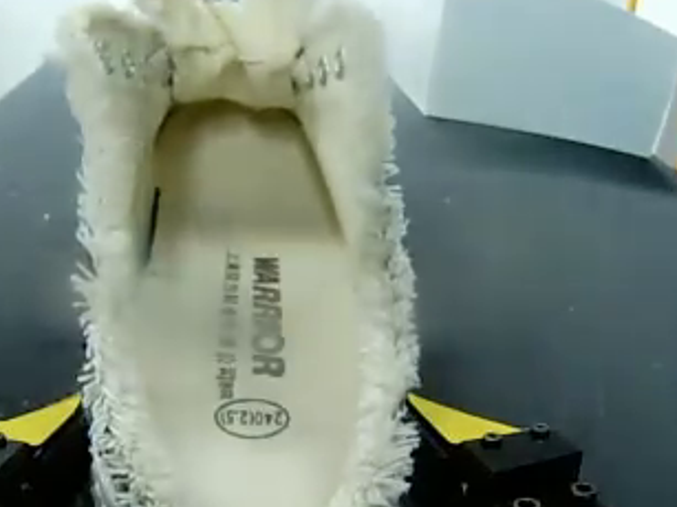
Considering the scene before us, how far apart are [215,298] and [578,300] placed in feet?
0.55

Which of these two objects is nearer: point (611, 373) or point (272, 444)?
point (272, 444)

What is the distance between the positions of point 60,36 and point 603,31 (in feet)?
1.41

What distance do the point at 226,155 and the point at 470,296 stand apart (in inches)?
4.46

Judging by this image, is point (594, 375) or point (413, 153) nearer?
point (594, 375)

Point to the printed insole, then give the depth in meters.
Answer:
[248, 316], 0.125 meters

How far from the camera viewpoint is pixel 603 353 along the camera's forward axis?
0.570 ft

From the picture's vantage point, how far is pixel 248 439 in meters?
0.10

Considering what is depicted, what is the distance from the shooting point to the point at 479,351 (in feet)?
0.54

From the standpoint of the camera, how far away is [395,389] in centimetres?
9.0

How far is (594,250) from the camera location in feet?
0.80

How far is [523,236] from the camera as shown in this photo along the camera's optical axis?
0.783 ft

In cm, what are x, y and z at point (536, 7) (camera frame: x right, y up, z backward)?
(17.5, 19.9, -32.6)

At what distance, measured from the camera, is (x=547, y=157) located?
1.153 ft

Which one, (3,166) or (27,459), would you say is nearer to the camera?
(27,459)

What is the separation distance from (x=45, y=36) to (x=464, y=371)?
170.6cm

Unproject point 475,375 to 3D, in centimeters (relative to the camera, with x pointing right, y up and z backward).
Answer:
(4.9, -4.2, -15.5)

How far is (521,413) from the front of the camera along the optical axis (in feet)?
0.47
